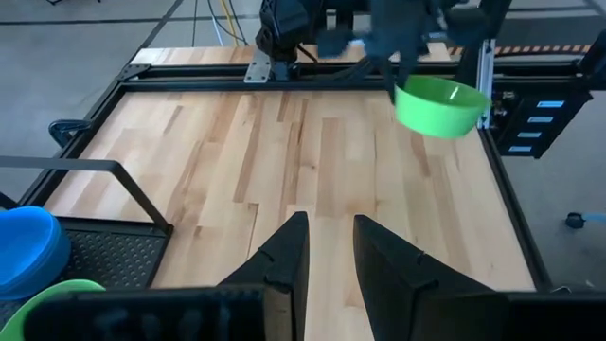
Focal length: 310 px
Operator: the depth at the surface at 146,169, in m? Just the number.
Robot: 0.533
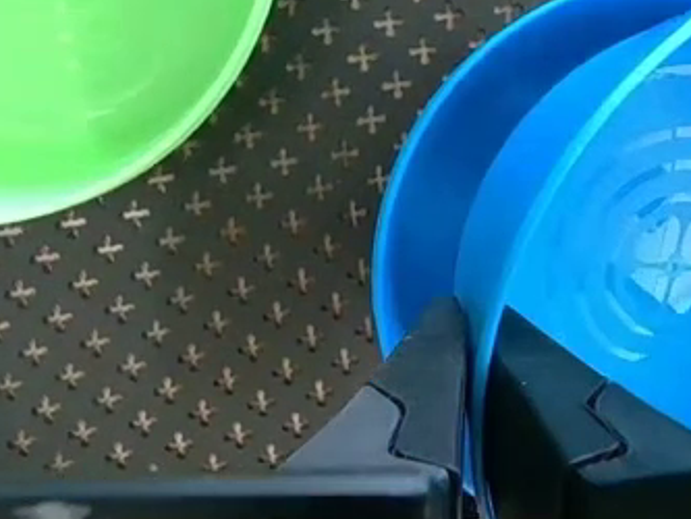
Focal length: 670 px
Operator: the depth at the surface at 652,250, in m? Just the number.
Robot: 0.126
